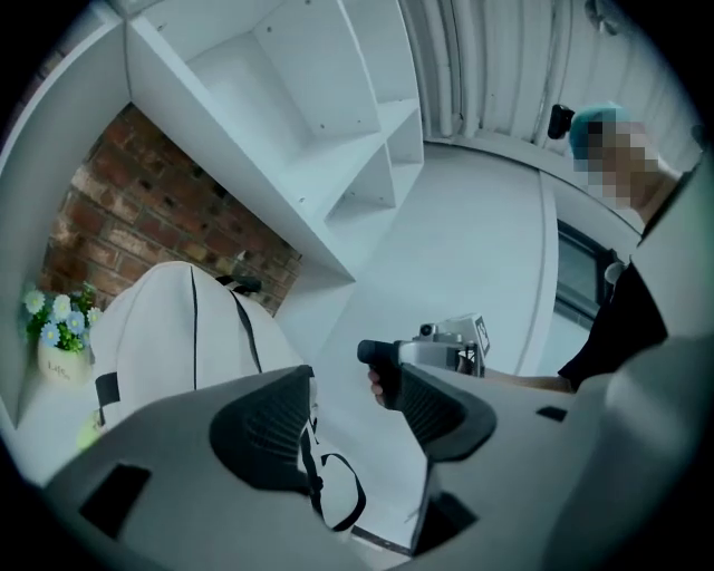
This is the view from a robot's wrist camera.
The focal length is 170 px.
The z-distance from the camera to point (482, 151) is 0.979 metres.
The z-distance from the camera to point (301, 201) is 0.323 metres.
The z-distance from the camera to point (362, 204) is 0.646 metres.
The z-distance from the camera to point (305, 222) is 0.290 metres.
